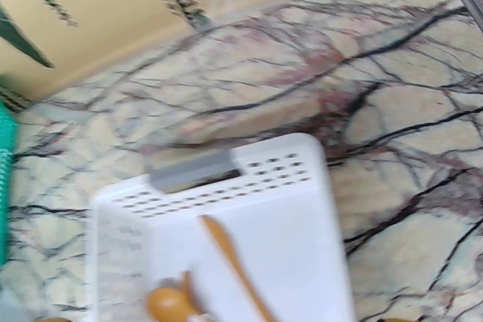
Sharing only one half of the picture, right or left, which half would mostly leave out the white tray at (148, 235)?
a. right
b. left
a
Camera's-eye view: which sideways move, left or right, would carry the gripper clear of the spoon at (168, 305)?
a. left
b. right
b
